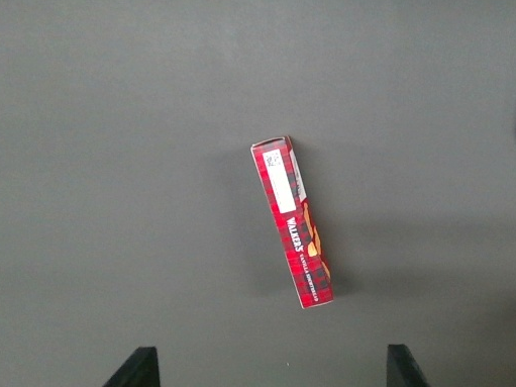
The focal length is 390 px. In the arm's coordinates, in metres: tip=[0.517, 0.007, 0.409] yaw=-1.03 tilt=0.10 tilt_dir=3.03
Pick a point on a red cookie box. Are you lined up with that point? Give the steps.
Red cookie box: pixel (296, 222)
Where the gripper would land: (303, 202)
Gap right in the image ~ -0.008 m
Gap up in the image ~ -0.023 m
Image right, in the arm's axes = (cos(yaw), sin(yaw)) = (cos(-1.03), sin(-1.03)) = (0.515, -0.857)
Image up, in the arm's axes = (-sin(yaw), cos(yaw)) = (0.857, 0.515)
Move = gap right * image right + gap up * image up = -0.008 * (0.515, -0.857) + (-0.023) * (0.857, 0.515) = (-0.024, -0.005) m
Target = tip + move = (0.517, 0.007) + (-0.024, -0.005) = (0.493, 0.002) m
Distance to move = sqrt((-0.024)**2 + (-0.005)**2) = 0.025 m
Lined up (within 0.02 m)? 0.025 >= 0.02, so no
